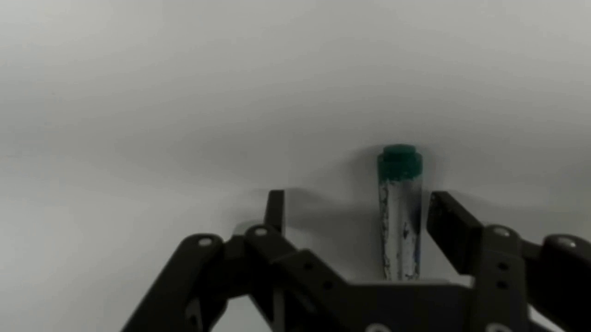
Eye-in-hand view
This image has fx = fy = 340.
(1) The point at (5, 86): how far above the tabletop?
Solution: Around 0.0 cm.
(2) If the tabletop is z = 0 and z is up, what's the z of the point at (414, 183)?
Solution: Around 1.8 cm.
